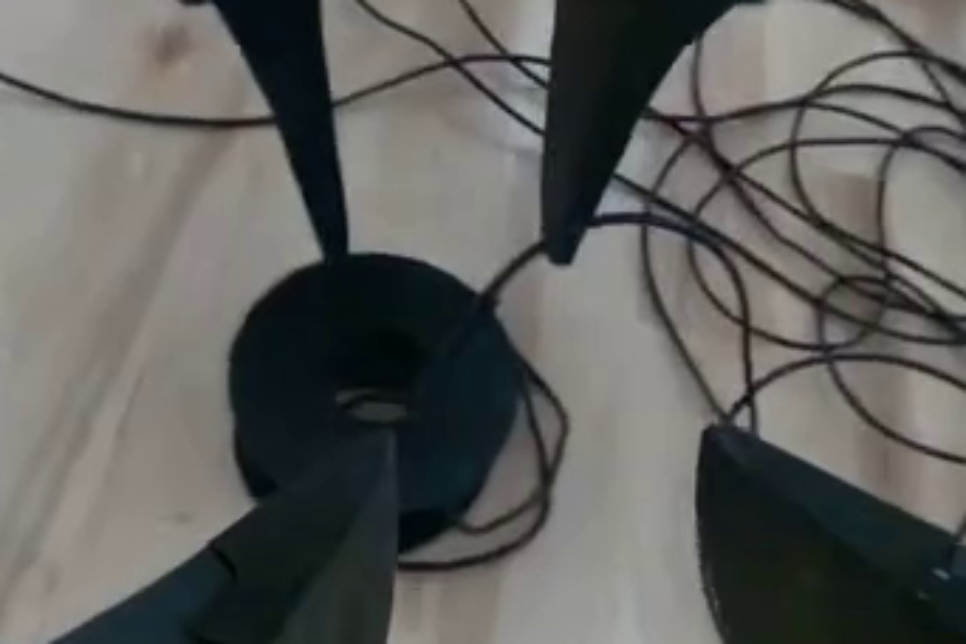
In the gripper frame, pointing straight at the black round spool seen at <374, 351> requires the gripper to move down.
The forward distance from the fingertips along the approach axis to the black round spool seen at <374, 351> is 11.0cm.
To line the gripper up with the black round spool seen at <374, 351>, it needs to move 3.3cm to the left.
